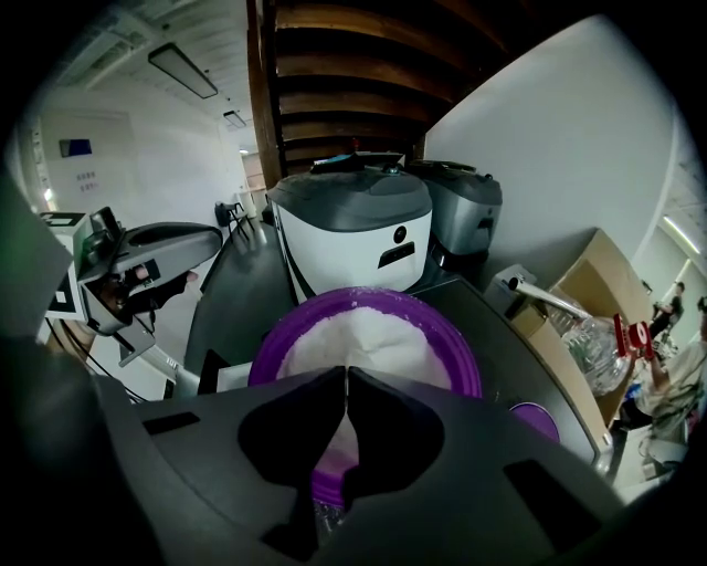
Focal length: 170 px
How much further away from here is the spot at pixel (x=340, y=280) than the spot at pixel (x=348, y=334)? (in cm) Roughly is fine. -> 32 cm
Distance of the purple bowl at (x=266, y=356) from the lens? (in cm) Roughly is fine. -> 12 cm
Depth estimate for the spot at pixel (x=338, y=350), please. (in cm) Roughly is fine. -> 15 cm
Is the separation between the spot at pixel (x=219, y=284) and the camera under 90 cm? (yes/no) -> No
